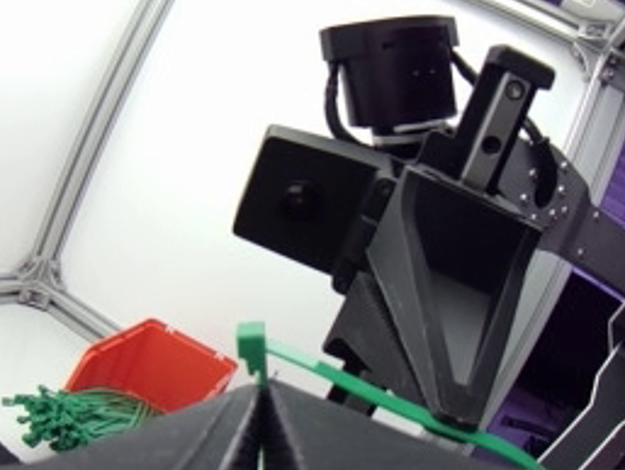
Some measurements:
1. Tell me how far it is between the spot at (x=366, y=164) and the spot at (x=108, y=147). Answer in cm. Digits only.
79.7
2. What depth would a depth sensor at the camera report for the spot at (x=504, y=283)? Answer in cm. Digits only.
15.5
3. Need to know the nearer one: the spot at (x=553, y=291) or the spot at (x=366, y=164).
spot at (x=366, y=164)
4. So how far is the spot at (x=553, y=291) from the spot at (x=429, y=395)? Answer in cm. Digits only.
67.9
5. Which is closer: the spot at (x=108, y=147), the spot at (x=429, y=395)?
spot at (x=429, y=395)
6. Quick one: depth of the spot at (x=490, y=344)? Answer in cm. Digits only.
13.2
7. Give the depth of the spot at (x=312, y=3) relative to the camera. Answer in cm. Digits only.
82.5
